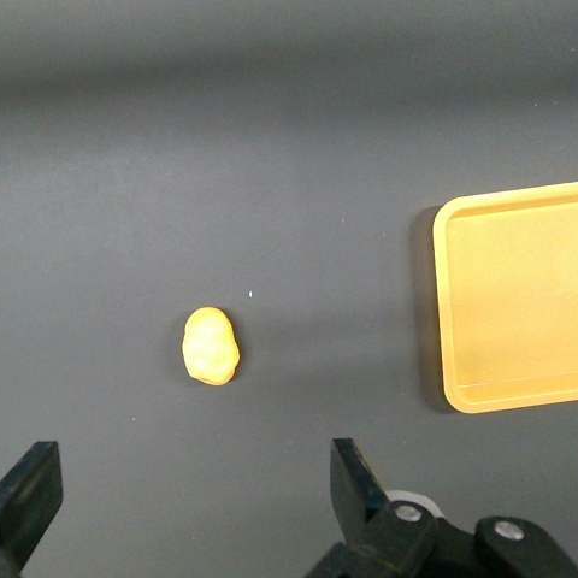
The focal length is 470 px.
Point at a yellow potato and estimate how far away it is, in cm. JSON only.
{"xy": [211, 352], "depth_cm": 54.0}
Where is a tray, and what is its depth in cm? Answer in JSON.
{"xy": [520, 261], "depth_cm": 57.1}
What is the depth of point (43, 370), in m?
0.589
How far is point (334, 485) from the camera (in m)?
0.146
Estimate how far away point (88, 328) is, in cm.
58.3
